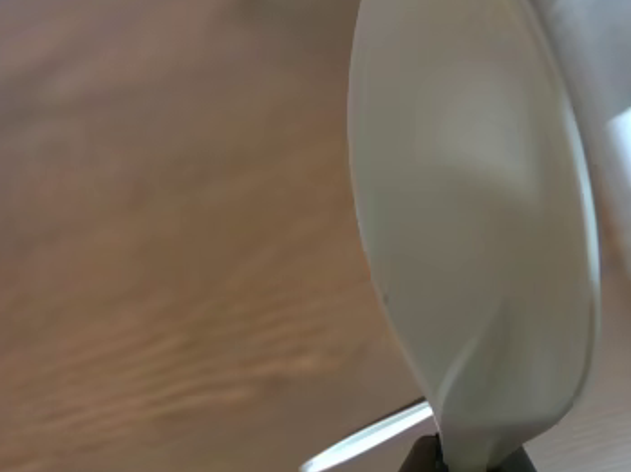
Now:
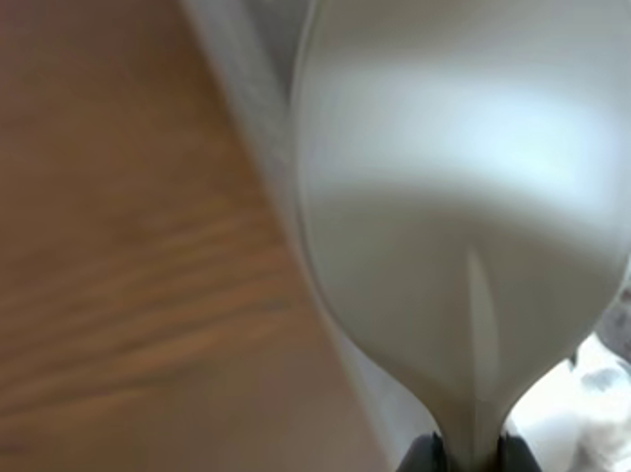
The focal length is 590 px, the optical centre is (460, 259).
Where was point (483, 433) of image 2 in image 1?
on the gripper
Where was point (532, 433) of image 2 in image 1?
out of view
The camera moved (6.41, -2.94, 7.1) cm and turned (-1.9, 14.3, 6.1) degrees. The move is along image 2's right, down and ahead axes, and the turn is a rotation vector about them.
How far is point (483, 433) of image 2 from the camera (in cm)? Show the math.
In image 1: it moves with the camera, so can't triangulate
Depth by eye: about 9.0 cm
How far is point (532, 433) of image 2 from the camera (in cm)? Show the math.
In image 1: out of view, so can't triangulate
Depth by eye: about 29.6 cm
